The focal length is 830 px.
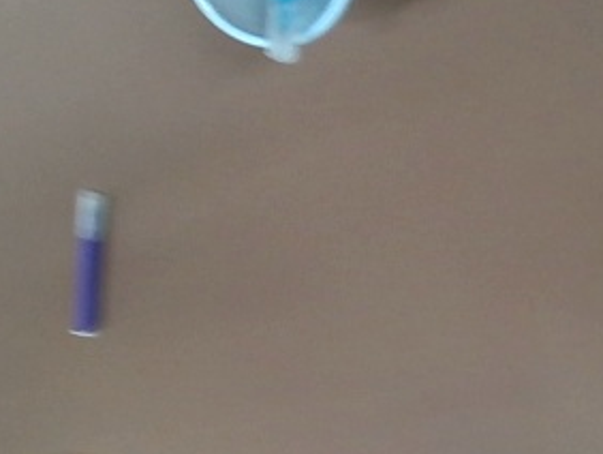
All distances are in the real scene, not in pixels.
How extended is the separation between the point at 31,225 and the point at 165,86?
0.175m

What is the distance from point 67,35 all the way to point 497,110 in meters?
0.295

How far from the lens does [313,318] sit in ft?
2.155

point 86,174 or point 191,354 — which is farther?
point 191,354

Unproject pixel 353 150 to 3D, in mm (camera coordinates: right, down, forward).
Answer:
(37, -52, 584)

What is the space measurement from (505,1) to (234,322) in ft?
1.059

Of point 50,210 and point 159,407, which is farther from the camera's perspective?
point 159,407

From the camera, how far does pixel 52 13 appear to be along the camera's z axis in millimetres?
590

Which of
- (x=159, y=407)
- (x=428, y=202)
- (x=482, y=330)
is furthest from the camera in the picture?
(x=159, y=407)

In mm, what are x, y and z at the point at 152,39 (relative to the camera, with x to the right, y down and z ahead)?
(-98, -123, 581)

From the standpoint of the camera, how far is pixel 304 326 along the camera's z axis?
66.2 cm

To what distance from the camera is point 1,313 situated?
72.8cm

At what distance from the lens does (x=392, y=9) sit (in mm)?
533

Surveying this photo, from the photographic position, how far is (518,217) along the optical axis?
576mm

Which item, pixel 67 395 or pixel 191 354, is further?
pixel 67 395

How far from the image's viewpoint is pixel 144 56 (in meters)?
0.588

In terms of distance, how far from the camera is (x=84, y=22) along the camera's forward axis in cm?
58.7

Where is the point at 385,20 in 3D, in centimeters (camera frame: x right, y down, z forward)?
(5.4, -12.9, 53.8)

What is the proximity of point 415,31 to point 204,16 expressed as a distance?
0.457 feet

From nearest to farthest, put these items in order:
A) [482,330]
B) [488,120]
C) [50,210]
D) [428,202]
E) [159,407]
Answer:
1. [488,120]
2. [428,202]
3. [482,330]
4. [50,210]
5. [159,407]

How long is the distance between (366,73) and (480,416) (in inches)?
11.65

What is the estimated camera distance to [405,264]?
615mm

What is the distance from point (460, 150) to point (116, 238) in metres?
0.278
